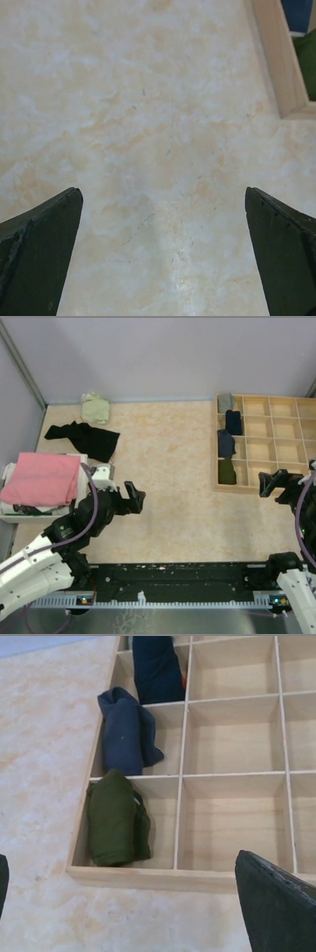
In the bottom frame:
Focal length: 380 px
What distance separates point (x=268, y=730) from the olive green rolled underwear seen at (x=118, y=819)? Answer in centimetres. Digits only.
22.3
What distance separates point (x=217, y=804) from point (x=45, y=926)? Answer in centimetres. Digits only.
23.8
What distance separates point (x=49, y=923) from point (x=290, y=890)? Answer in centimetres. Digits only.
36.3
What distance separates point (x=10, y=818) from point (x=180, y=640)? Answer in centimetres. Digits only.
36.5
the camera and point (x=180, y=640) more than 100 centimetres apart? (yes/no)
No.
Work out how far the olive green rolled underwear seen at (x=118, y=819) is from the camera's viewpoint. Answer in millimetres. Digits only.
396
